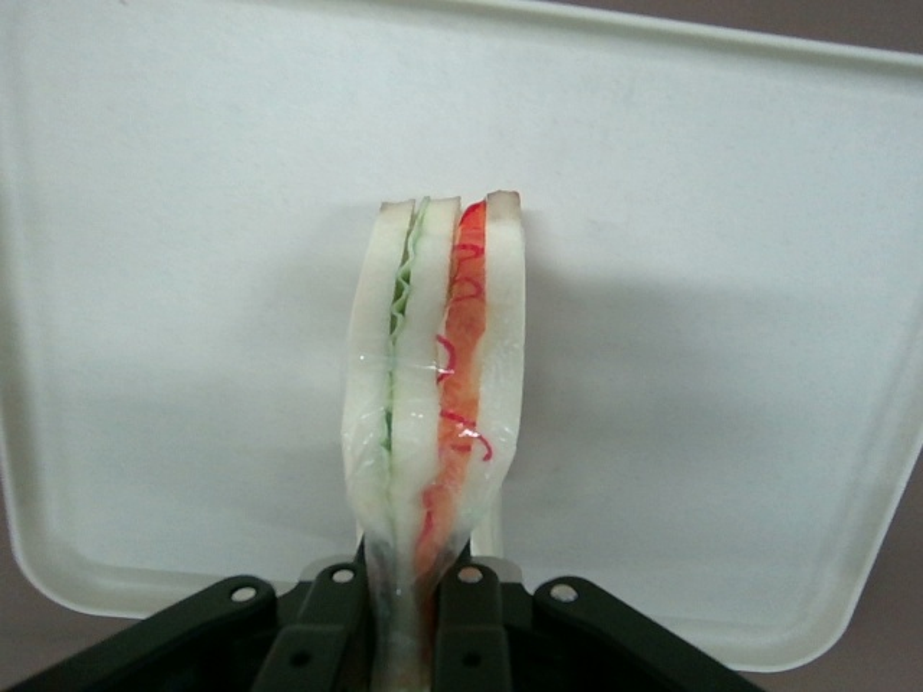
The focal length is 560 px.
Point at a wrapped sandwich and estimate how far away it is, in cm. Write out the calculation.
Pixel: (433, 389)
Opposite edges: (340, 433), (515, 447)
Span in pixels = √((515 − 340)² + (447 − 433)²) = 176 px
Physical span ≈ 4.5 cm
Depth = focal length × physical span ÷ span in pixels = 560 × 4.5 ÷ 176 = 14.3 cm
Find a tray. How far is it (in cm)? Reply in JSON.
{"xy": [721, 361], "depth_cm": 22.9}
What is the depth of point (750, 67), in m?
0.196
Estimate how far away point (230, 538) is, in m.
0.255
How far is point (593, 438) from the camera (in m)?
0.240
